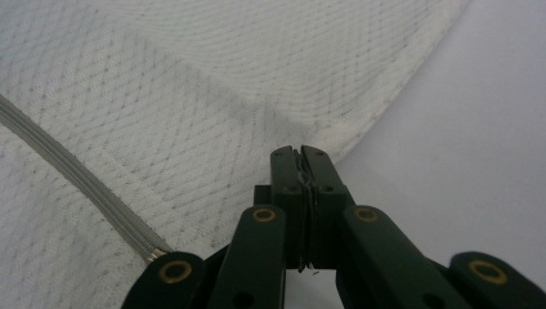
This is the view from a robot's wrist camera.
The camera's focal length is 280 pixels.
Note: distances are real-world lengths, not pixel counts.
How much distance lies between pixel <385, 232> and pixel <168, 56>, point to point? 0.155 m
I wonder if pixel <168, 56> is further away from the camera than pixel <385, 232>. yes
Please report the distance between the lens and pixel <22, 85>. 0.157 m
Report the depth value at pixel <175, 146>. 0.145 m
